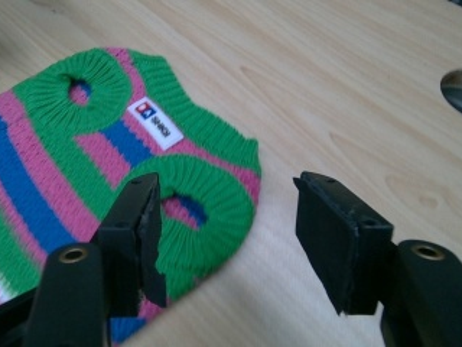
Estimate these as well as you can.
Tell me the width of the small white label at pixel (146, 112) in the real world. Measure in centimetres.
About 1.4 centimetres, judging by the image.

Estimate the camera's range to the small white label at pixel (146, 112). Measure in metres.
I'd say 0.186 metres.

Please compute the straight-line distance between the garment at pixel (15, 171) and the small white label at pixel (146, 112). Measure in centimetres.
I get 7.8 centimetres.

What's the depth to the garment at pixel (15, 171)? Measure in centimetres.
About 16.8 centimetres.

